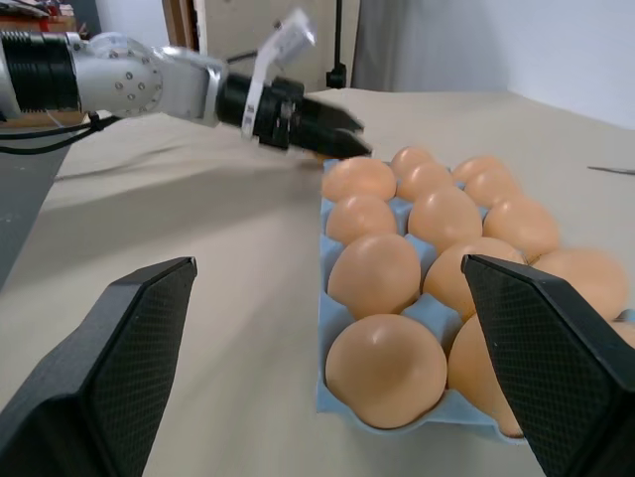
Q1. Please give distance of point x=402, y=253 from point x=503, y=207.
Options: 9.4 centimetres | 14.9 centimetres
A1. 9.4 centimetres

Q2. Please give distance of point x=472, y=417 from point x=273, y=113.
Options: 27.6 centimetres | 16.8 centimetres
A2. 27.6 centimetres

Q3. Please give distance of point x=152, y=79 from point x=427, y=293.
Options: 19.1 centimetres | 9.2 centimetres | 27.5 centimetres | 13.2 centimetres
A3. 27.5 centimetres

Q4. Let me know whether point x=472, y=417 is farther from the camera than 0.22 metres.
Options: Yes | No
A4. No

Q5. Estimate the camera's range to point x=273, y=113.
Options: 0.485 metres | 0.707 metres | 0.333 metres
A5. 0.333 metres

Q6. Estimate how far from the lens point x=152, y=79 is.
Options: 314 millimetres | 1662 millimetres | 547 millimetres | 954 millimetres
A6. 314 millimetres

